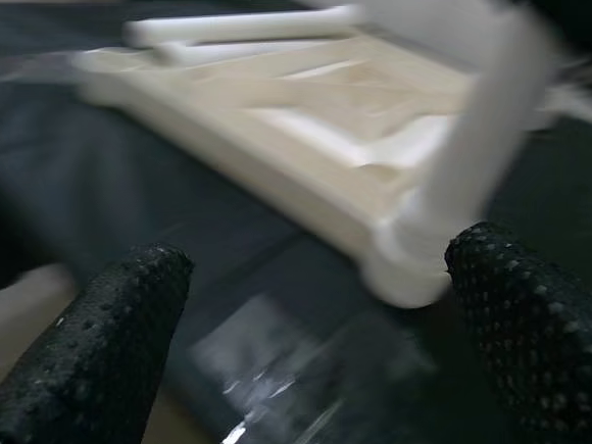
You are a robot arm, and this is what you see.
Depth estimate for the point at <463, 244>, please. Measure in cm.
Roughly 9.2 centimetres from the viewpoint.
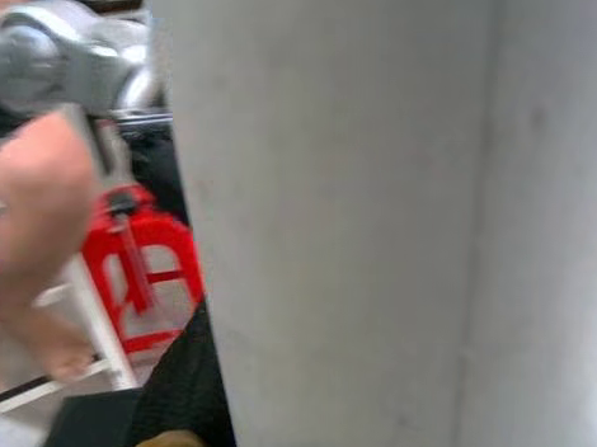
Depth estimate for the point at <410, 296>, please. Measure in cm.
Roughly 4.8 centimetres from the viewpoint.
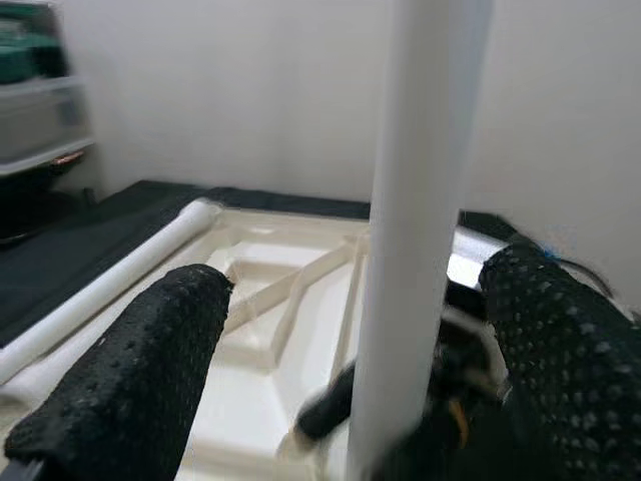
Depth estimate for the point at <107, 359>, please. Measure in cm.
Roughly 6.2 centimetres from the viewpoint.
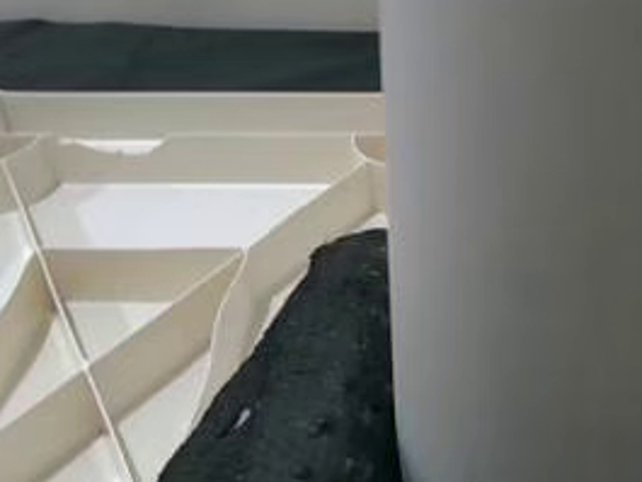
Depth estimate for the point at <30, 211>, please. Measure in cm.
Roughly 53.7 centimetres from the viewpoint.
